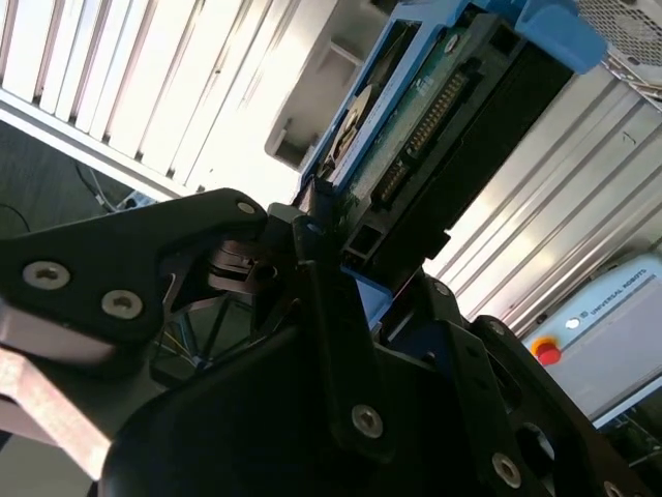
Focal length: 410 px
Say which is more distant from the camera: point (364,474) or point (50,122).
point (50,122)
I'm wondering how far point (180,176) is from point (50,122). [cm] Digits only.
15.3
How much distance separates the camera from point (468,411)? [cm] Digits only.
8.0
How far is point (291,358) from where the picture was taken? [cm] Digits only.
8.0
